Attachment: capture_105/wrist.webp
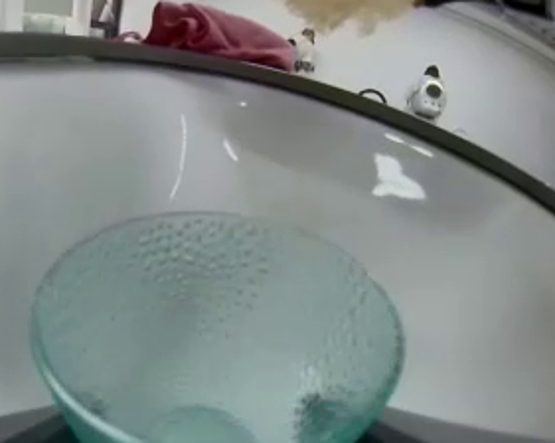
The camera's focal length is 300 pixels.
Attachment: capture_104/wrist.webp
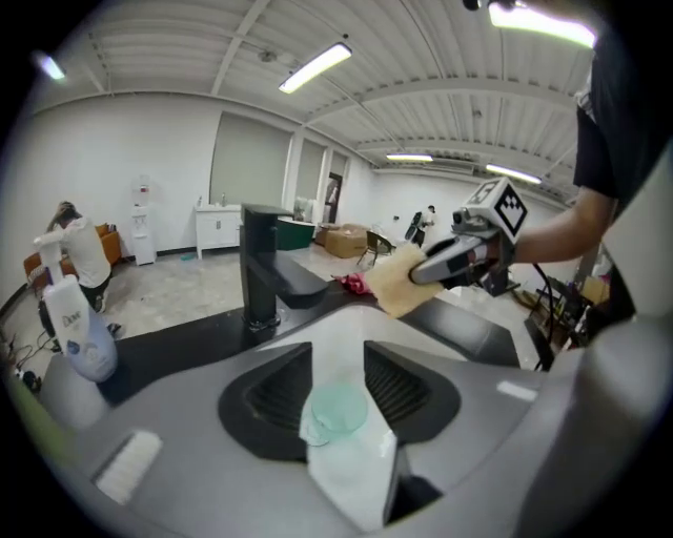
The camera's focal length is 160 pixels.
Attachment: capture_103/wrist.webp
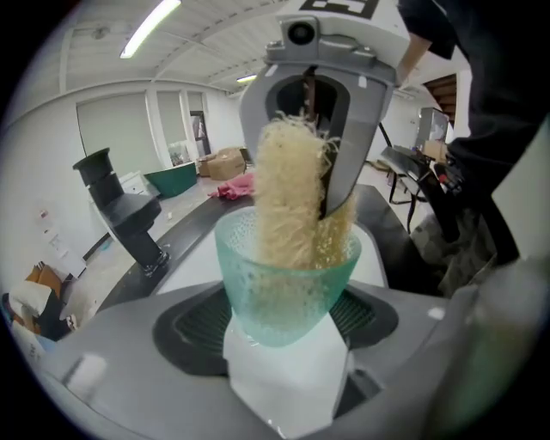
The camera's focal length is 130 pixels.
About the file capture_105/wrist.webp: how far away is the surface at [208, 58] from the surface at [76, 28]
I'd say 403.6 centimeters.

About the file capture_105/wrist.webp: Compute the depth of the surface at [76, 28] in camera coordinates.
273.5 centimeters or so.

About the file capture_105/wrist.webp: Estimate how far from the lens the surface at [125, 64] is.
About 14.5 centimeters from the camera.

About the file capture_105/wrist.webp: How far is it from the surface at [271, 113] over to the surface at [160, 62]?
Approximately 8.0 centimeters.

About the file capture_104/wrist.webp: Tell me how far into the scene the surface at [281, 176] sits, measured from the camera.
Close to 298.5 centimeters.

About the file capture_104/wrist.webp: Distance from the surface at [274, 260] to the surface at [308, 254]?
291.7 centimeters or so.

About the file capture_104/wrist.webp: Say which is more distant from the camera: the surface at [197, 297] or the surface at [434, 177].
That's the surface at [434, 177].

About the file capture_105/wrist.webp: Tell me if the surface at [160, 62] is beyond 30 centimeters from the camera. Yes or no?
no

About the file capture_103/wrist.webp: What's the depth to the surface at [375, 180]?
242.6 centimeters from the camera.

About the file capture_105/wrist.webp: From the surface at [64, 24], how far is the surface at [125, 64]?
That's roughly 404.6 centimeters.

